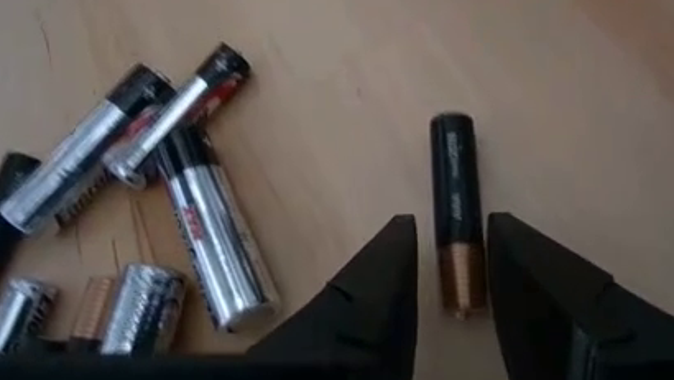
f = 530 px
**A person stands opposite the camera, facing it. Is 'reach left from the copper-ended battery at x=454, y=168' the right advice for getting the silver battery at x=27, y=298? Format: JSON**
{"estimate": "no"}

**With y pointing up, when moving the mouse from the silver battery at x=27, y=298 to the copper-ended battery at x=454, y=168, is the vertical offset positive or negative? Format: JSON**
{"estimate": "positive"}

**If the camera had to face the copper-ended battery at x=454, y=168 squarely, which way would it rotate, left or right? Format: JSON**
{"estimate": "right"}

**If the photo were read like a map with north at the top, which of the silver battery at x=27, y=298 or the copper-ended battery at x=454, y=168 would be further north? Format: JSON**
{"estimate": "the copper-ended battery"}

